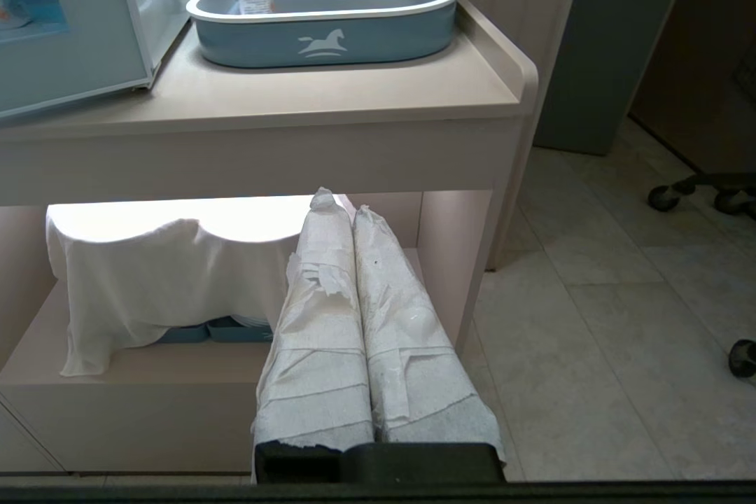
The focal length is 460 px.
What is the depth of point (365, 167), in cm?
50.2
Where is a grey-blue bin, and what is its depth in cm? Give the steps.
Location: (354, 30)
Edges: (198, 33), (451, 33)
Size in pixels = 451 − 198 = 253 px
Physical size ≈ 31.0 cm
Depth = focal length × physical size / size in pixels = 460 × 31.0 / 253 = 56.4 cm
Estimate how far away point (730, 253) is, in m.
1.51
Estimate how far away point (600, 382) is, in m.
1.19
